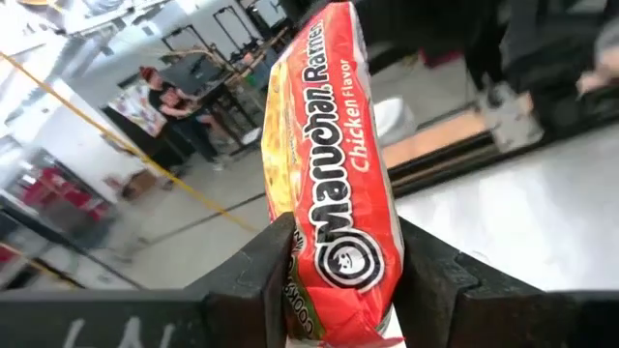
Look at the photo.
Tell me: the red Maruchan chicken packet at pixel (334, 184) or the point at (19, 25), which is nearer the camera?
Pretty sure it's the red Maruchan chicken packet at pixel (334, 184).
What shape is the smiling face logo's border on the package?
Round, made of concentric circles
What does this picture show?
A robotic gripper holds up a red and orange packet of Maruchan Ramen Noodle in chicken flavor, with a blurry indoor workspace behind it.
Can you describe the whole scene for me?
Two dark gripper fingers hold a shiny red and orange Maruchan noodle packet in front of the camera, above a pale surface. The tilted, blurry background looks like an indoor workspace, with a person in dark clothing at the left and a yellow cable or strap running diagonally across. More dark equipment and a light brown strip can be seen toward the right.
